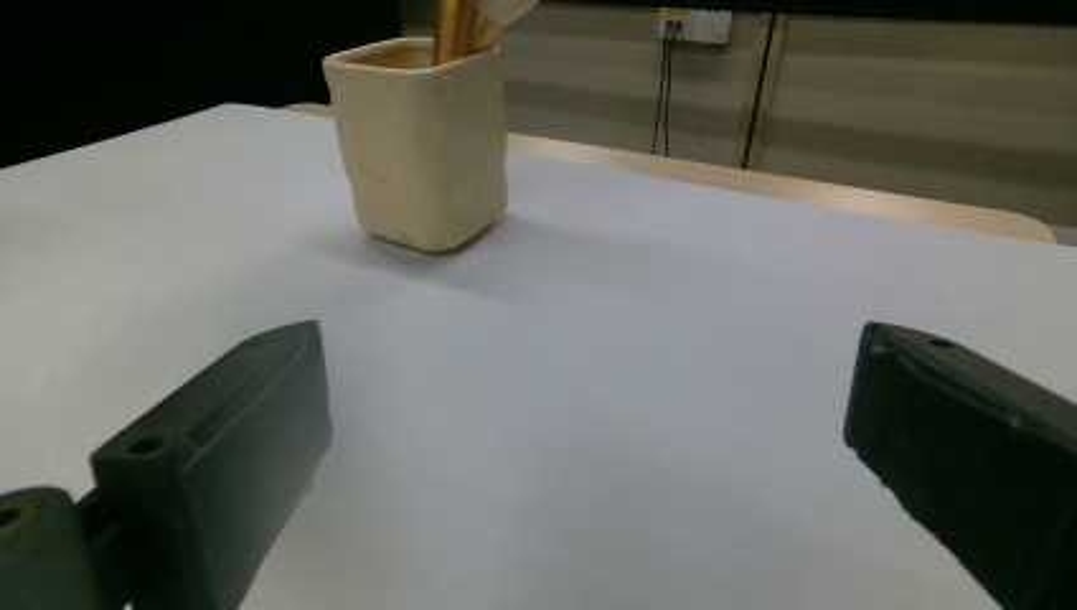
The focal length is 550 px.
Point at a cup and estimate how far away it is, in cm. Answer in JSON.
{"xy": [422, 141], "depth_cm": 29.0}
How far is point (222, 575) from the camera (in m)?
0.063
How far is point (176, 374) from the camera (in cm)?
25.4
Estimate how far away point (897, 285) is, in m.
0.301
